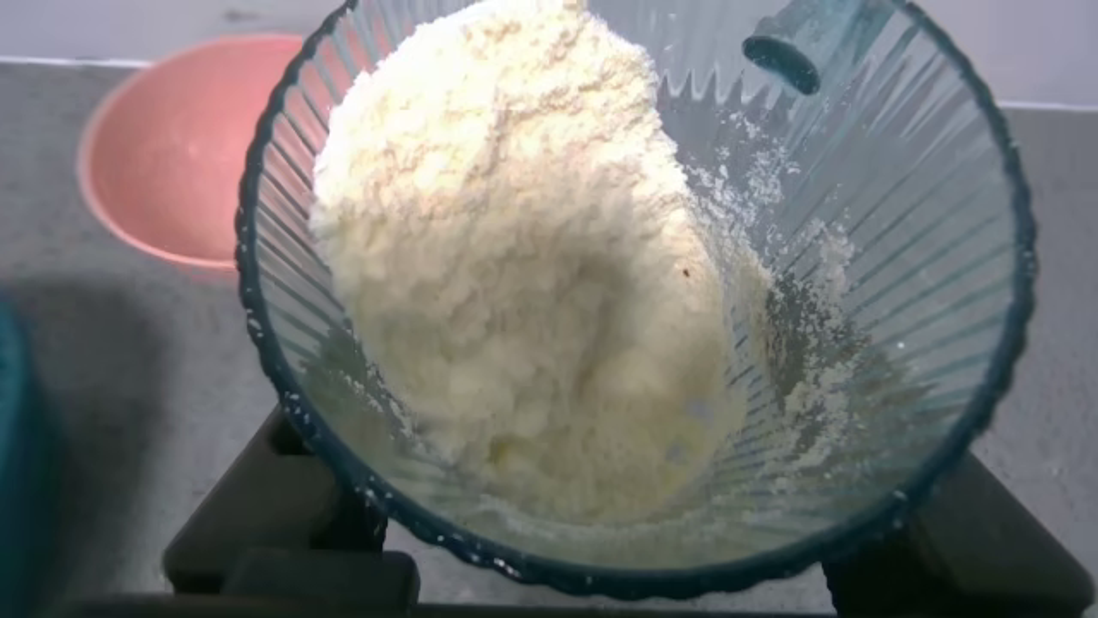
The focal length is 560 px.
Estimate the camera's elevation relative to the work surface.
28.0 cm

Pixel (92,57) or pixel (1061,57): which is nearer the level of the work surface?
pixel (92,57)

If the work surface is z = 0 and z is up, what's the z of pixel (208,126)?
4.8 cm

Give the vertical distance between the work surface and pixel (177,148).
4.8 cm

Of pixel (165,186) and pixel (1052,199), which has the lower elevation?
pixel (1052,199)

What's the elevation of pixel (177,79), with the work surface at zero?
7.1 cm

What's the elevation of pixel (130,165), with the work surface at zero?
6.0 cm

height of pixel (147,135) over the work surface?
6.1 cm

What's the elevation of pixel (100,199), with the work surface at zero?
7.3 cm

